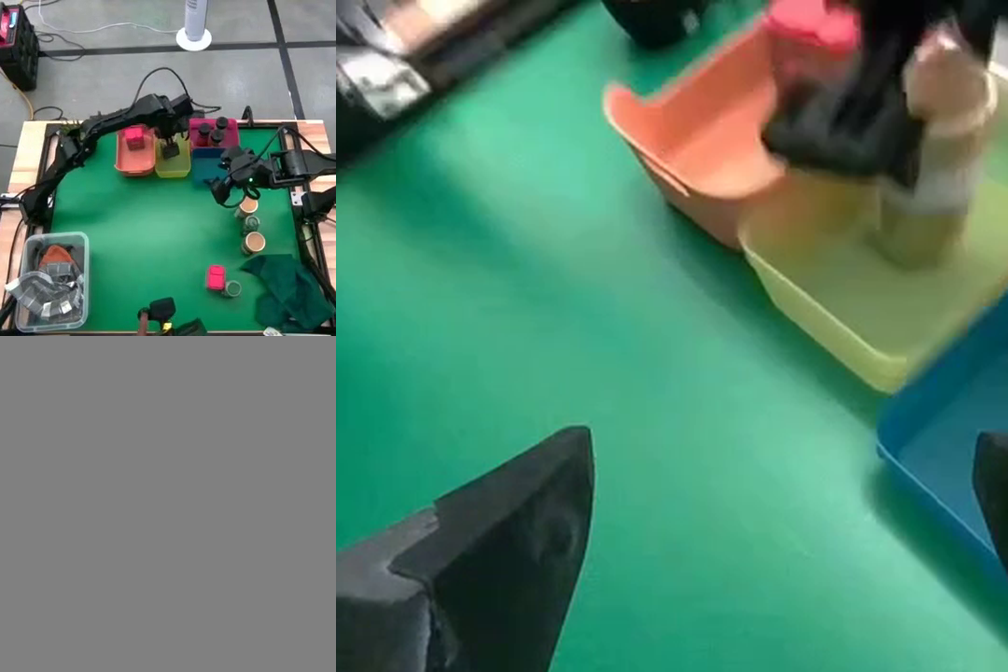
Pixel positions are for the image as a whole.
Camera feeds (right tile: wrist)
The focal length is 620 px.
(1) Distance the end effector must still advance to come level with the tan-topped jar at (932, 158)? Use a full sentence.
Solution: Along the tool axis, the tan-topped jar at (932, 158) sits beyond the tool tip by 23cm.
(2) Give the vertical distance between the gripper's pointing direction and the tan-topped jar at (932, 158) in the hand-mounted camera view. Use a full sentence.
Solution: To bring the jaws onto the tan-topped jar at (932, 158) vertically in the wrist view, the gripper should travel 4cm up.
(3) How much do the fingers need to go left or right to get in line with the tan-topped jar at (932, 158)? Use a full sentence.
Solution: The off-center distance of the tan-topped jar at (932, 158) from the gripper centerline is 9cm to the right.
